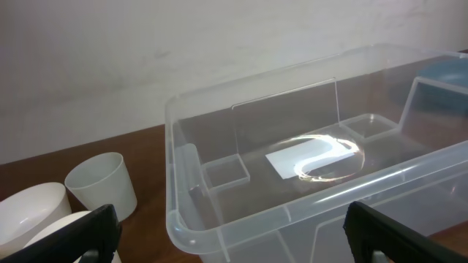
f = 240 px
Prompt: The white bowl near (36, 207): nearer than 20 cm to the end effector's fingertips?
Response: nope

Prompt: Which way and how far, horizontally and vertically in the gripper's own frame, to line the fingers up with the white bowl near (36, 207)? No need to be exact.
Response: left by 31 cm; down by 20 cm

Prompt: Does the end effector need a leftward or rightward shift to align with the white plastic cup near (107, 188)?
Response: left

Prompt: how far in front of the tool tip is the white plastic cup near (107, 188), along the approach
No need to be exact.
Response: about 17 cm

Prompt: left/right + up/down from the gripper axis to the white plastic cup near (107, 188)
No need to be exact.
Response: left by 16 cm; down by 13 cm

